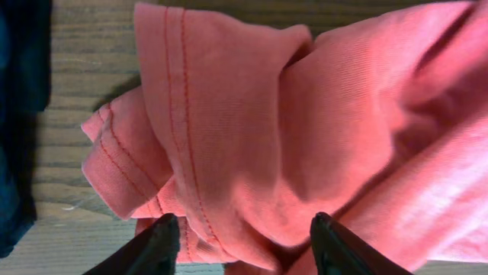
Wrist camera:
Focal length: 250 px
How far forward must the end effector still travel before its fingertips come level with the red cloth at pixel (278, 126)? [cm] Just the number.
2.2
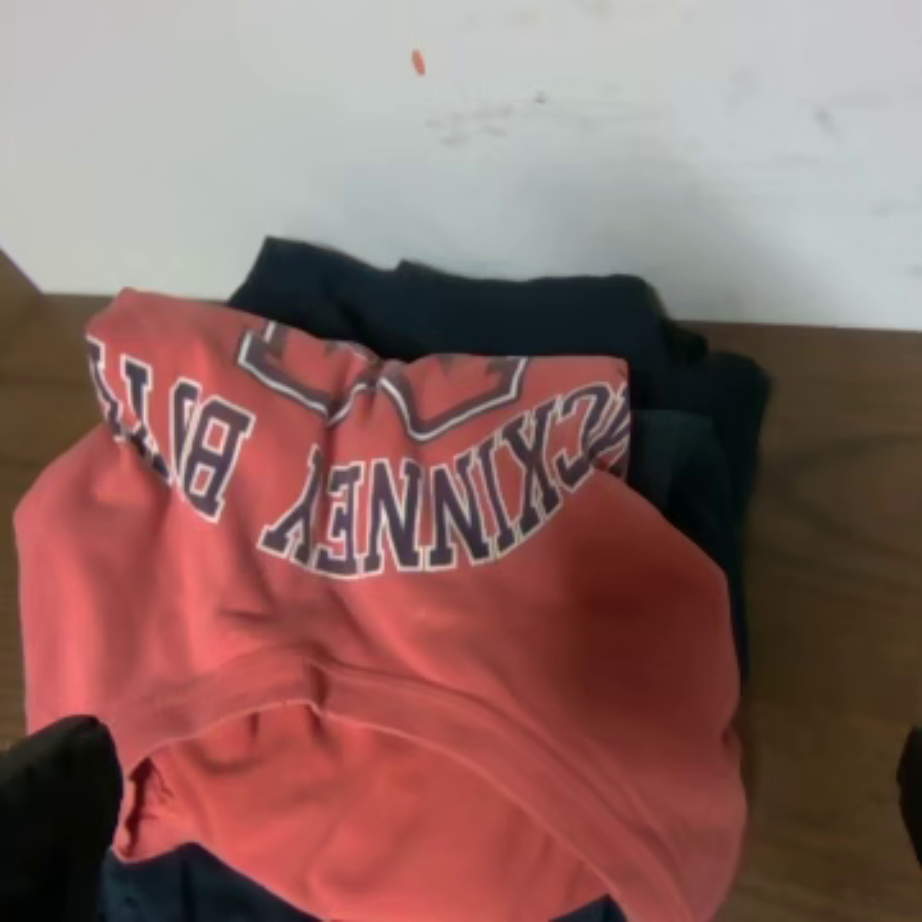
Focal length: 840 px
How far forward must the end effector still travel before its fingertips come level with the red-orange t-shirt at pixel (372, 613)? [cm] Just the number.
17.7
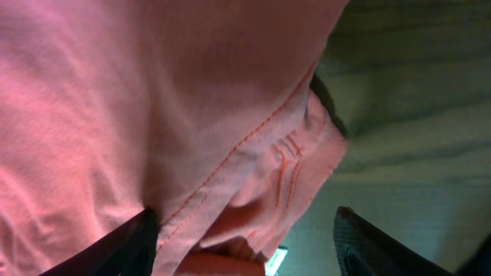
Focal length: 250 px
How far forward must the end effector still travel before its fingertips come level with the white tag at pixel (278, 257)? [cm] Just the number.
4.4
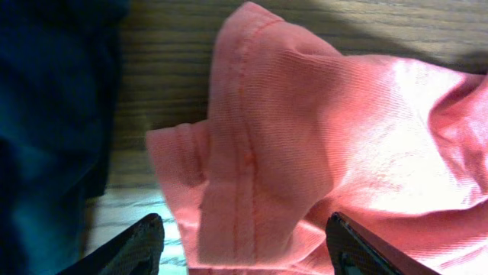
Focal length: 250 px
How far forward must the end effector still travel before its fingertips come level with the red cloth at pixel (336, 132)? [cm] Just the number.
2.1
